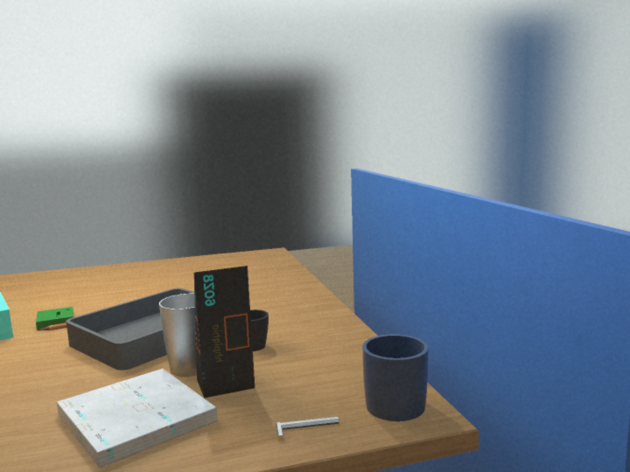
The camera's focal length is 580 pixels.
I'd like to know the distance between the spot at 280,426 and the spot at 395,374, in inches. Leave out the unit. 6.3
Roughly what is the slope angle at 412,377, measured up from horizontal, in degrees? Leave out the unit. 89
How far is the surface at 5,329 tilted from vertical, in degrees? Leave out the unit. 0
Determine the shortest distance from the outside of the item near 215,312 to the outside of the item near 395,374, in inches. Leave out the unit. 6.6
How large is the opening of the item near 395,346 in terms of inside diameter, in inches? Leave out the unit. 3.0
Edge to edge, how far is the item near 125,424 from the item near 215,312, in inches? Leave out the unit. 0.7
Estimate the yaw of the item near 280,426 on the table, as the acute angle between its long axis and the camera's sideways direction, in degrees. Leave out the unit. 9
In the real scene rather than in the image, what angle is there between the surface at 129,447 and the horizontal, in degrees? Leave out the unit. 90
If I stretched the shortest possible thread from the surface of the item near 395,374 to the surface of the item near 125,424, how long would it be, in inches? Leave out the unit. 7.8
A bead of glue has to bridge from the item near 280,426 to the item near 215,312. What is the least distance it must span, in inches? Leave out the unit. 4.7
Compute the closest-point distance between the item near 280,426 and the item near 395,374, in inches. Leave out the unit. 1.8
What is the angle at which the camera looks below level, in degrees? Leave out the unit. 12
